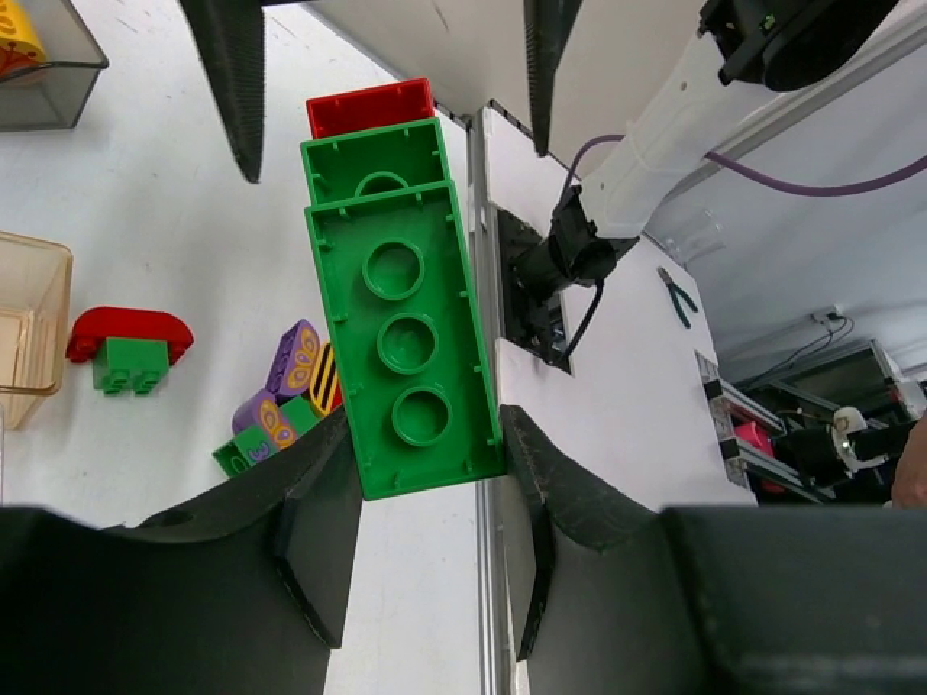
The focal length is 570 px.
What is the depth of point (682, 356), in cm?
94.7
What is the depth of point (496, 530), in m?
0.498
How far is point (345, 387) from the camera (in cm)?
12.4
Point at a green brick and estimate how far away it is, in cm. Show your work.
Location: (126, 362)
Edge pixels: (93, 366), (168, 366)
Apparent size = 168 − 93 = 75 px
Actual size ≈ 4.0 cm
Depth = focal length × actual size / apparent size = 570 × 4.0 / 75 = 30.4 cm
